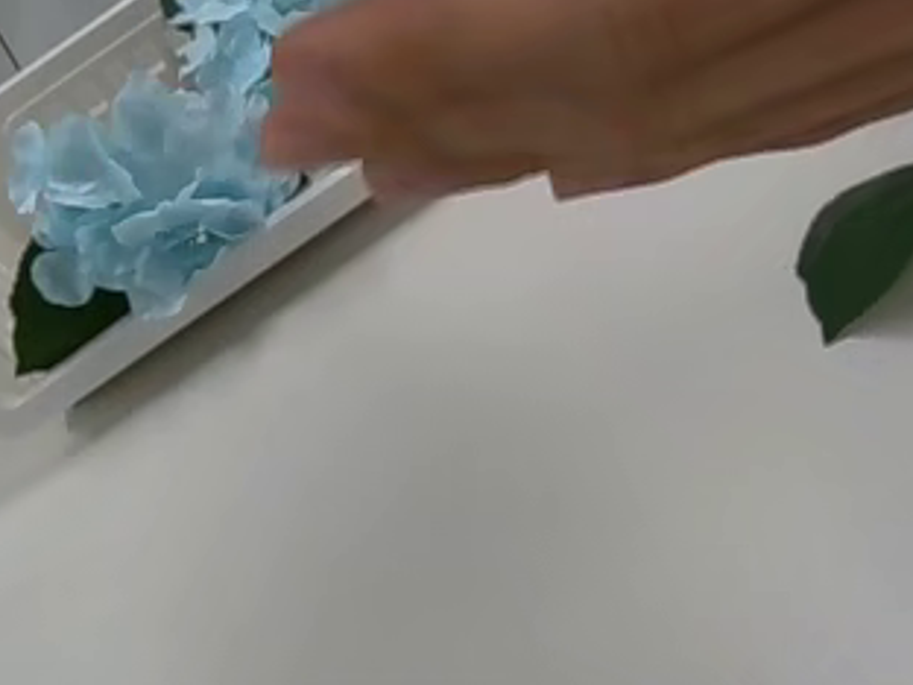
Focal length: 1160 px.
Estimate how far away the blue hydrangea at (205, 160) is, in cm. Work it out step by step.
Actual span ≈ 10.2 cm
Edge pixels: (132, 77), (261, 224)
Span in pixels = √((261 − 132)² + (224 − 77)²) = 196 px
Depth = focal length × actual span / span in pixels = 1160 × 10.2 / 196 = 60.4 cm
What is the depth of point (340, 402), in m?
0.553
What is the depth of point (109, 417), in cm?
64.1
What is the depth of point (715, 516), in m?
0.405
